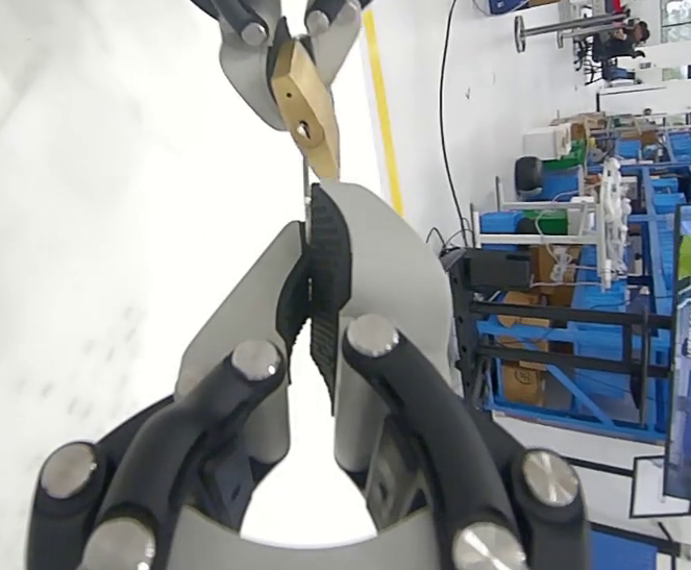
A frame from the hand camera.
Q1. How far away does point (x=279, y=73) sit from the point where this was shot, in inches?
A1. Around 6.7 in

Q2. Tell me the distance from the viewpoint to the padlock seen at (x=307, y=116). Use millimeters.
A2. Around 181 mm

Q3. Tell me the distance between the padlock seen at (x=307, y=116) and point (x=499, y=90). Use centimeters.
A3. Around 390.7 cm

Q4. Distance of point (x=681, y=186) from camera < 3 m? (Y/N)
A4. N

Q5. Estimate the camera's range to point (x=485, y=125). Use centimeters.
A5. Around 335.8 cm

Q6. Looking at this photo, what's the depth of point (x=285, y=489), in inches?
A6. Around 16.1 in

